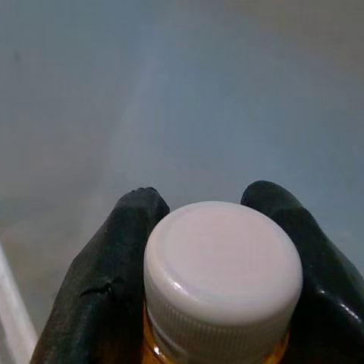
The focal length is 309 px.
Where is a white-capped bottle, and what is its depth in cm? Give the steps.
Position in the image: (221, 277)
Edge pixels: (144, 282), (302, 282)
Span in pixels = 302 - 144 = 158 px
Actual span: about 2.9 cm
Depth = focal length * actual span / span in pixels = 309 * 2.9 / 158 = 5.7 cm
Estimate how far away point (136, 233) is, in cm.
6.8
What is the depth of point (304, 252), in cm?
6.3
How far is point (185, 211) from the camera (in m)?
0.067
